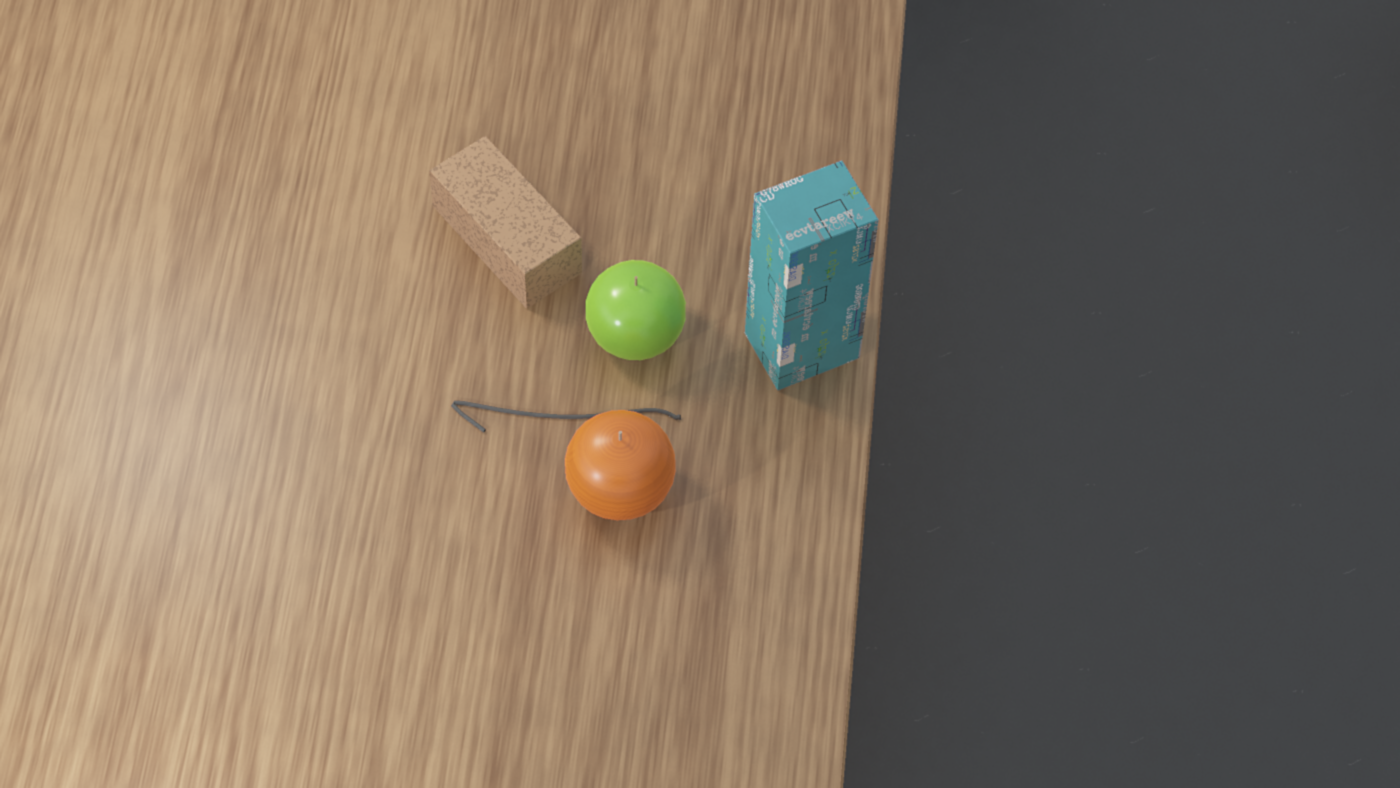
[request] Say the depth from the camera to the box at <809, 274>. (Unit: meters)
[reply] About 2.1 m.
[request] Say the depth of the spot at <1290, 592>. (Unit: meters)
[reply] About 2.9 m.
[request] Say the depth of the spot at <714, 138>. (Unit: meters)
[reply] About 2.4 m.
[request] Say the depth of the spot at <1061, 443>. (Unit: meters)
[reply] About 3.0 m.
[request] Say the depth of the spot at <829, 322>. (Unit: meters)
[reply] About 2.2 m.
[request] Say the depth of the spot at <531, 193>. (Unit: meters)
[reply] About 2.3 m.
